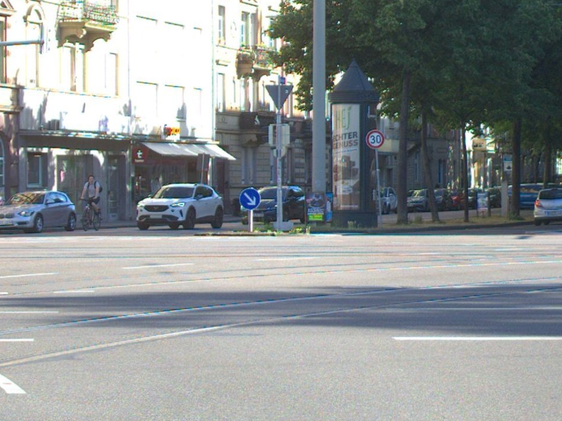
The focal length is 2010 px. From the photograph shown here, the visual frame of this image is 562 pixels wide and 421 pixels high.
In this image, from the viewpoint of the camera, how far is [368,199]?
213 feet

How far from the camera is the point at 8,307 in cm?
2032

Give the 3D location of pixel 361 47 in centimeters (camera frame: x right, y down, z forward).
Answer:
(285, -575, 7127)

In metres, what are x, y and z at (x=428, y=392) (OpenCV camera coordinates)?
(0.97, 1.19, 13.24)

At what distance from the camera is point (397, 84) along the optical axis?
7309cm

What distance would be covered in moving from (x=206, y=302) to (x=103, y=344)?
16.4ft

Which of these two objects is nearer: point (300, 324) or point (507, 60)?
point (300, 324)

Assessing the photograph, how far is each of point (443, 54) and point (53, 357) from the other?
5825 centimetres

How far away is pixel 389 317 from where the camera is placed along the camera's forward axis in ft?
62.6

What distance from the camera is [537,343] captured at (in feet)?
55.1

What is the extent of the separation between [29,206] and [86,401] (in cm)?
5421

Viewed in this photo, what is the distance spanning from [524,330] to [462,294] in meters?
4.48

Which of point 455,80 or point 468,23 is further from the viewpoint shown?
point 455,80

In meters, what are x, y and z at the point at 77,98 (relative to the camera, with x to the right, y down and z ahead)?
(-8.07, -4.40, 80.13)

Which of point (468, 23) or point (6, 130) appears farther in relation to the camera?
point (6, 130)

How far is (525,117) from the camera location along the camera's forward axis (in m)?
78.5

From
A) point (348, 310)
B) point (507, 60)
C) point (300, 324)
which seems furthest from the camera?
point (507, 60)

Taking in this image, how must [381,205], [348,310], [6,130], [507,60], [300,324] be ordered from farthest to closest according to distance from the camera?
[6,130] > [507,60] > [381,205] > [348,310] > [300,324]

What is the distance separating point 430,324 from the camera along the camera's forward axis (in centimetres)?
1842

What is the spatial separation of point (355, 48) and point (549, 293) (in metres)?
47.8

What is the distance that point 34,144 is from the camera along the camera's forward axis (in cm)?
7664

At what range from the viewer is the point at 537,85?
74.7m

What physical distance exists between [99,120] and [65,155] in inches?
78.0
